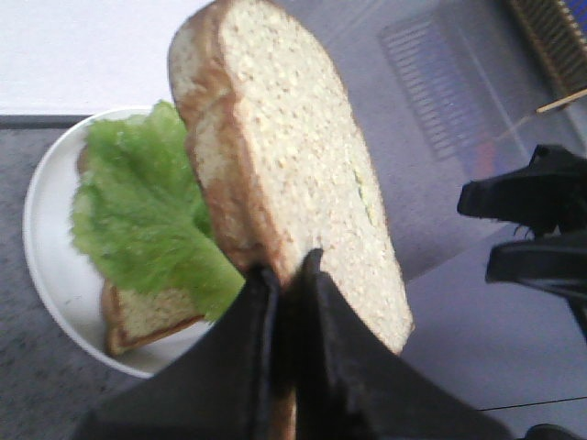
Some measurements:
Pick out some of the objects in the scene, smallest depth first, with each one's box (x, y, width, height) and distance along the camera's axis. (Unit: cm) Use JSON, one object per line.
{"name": "white plate", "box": [23, 107, 185, 271], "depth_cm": 25.5}
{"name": "green lettuce leaf", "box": [72, 102, 171, 218], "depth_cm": 27.3}

